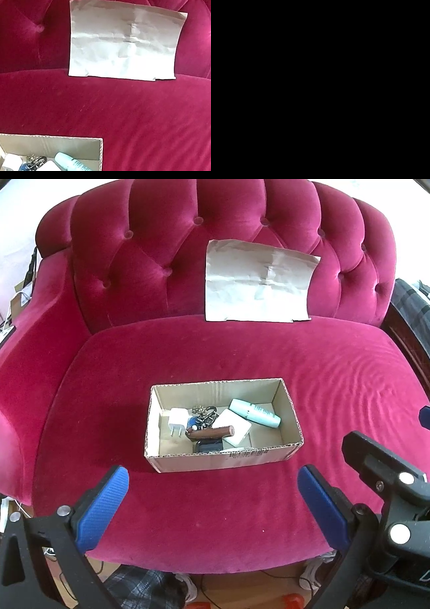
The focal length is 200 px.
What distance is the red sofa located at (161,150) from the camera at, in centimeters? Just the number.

37.9

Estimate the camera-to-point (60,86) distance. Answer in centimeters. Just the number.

53.7

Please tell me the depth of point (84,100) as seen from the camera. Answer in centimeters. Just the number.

49.2

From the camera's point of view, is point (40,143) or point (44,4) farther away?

point (44,4)

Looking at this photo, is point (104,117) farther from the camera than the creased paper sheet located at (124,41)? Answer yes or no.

no

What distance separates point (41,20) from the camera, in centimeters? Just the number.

57.0

